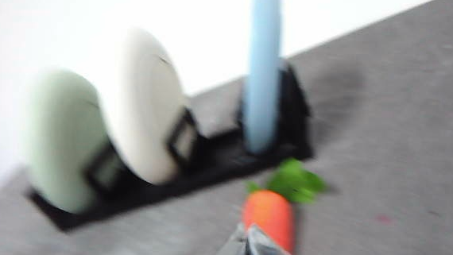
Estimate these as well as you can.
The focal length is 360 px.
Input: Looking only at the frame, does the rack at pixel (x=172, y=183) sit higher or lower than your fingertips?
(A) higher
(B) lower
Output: (A) higher
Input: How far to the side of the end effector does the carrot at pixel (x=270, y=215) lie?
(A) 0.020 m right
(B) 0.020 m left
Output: (A) 0.020 m right
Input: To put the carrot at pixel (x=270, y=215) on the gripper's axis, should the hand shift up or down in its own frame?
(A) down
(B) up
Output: (A) down
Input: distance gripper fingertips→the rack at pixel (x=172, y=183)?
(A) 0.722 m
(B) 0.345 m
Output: (B) 0.345 m
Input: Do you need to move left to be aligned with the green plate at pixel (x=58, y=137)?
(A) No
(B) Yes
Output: (B) Yes
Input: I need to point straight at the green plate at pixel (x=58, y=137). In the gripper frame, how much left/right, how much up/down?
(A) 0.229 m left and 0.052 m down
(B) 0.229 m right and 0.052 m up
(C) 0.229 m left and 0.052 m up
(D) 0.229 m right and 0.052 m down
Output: (A) 0.229 m left and 0.052 m down
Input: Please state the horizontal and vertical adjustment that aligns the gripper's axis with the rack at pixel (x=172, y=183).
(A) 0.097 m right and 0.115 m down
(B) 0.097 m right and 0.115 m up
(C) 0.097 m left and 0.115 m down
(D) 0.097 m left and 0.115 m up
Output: (C) 0.097 m left and 0.115 m down
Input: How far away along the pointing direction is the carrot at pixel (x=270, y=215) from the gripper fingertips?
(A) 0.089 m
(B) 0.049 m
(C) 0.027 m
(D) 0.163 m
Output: (D) 0.163 m
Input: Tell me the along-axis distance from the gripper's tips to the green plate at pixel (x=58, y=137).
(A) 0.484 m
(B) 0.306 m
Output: (B) 0.306 m
